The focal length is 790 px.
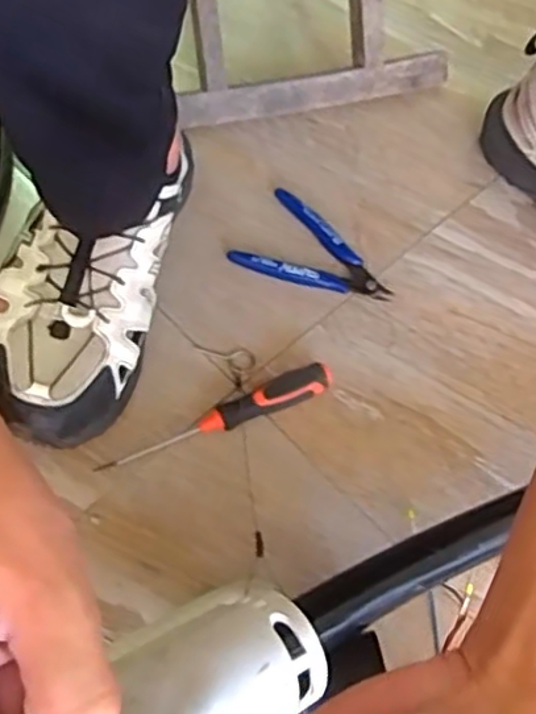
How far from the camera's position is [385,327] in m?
0.59

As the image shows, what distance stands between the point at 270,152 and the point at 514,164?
20.1cm

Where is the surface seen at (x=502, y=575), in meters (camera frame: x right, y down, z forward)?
(0.069, 0.065, 0.234)

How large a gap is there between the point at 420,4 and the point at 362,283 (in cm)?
34.6

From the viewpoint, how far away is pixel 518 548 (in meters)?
0.23

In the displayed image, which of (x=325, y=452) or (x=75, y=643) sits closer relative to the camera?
(x=75, y=643)

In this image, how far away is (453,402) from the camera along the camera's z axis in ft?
1.84

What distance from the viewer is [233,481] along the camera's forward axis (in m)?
0.51

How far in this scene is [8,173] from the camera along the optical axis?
0.62 meters

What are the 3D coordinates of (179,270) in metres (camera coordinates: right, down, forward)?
(-0.066, -0.065, 0.591)

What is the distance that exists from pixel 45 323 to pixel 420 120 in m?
0.39

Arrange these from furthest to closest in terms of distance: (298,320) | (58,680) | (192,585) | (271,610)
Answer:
(298,320) → (192,585) → (271,610) → (58,680)

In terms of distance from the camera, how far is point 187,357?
56.3 centimetres

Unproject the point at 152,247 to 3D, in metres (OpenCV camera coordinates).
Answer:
(-0.076, -0.072, 0.515)

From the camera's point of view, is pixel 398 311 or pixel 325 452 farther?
pixel 398 311

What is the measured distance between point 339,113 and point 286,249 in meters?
0.16

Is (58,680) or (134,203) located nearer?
(58,680)

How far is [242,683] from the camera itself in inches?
13.05

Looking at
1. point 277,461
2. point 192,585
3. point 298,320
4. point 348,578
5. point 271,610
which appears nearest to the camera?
point 271,610

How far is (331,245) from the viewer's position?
610 mm

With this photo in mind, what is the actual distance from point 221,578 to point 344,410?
14.9cm

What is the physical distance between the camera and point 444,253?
622 millimetres
